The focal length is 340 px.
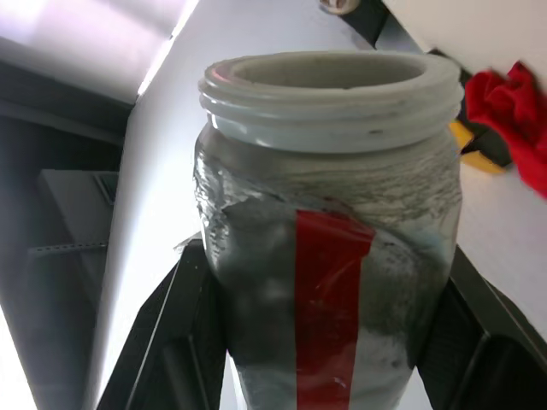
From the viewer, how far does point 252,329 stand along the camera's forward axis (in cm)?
6.8

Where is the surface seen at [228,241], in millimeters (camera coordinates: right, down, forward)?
(-8, 6, 62)

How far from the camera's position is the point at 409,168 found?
0.182ft

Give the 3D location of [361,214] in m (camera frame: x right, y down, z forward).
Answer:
(0.015, 0.001, 0.056)

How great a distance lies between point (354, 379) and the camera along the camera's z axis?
0.071m

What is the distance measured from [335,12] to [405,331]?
0.825 metres

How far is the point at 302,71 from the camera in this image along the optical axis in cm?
7.4

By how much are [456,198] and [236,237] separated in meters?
0.041

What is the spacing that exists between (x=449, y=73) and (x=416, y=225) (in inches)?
1.13

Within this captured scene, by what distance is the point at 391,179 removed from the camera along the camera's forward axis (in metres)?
0.055

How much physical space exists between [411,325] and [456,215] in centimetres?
2.3

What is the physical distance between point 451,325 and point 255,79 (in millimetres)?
63

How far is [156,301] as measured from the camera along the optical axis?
0.213 ft

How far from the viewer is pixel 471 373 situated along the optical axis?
0.060 m

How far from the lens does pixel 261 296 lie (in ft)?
0.207

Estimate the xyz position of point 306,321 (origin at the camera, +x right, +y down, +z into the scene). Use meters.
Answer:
(0.006, 0.021, 0.063)

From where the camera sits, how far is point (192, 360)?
60 mm
